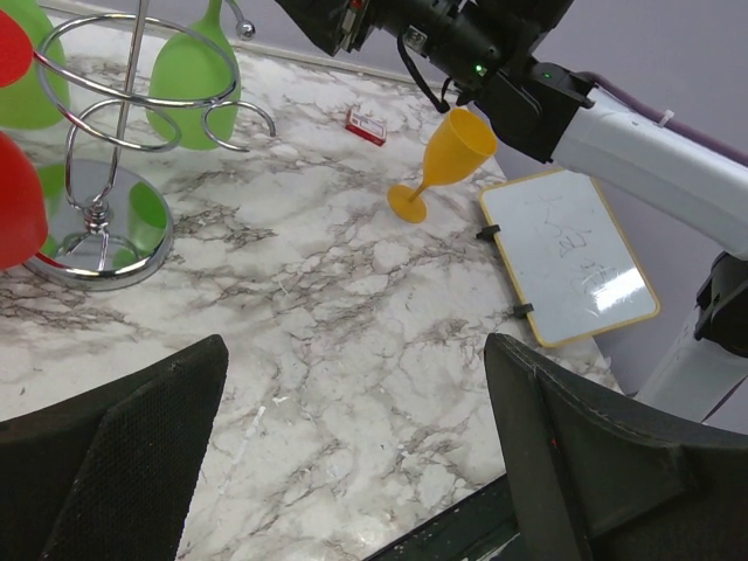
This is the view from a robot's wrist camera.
With the small red box at (362, 125) as the goal, is the required motion of the rack at (110, 239) to the left or to the right in the image?
Answer:
right
Determine whether the whiteboard at (569, 260) is down or up from the small red box at (362, 125) in the image.
Answer:
down
In the wrist camera image, which vertical direction is the rack at (110, 239) from the small red box at (362, 125)? Reply with down or up.
Answer:
down
left or right: which way does the whiteboard at (569, 260) go to reach the rack at (110, 239)?
Answer:
left
To reach the rack at (110, 239), which is stationary, would the small red box at (362, 125) move closer to the camera or farther from the camera?
Answer:
closer
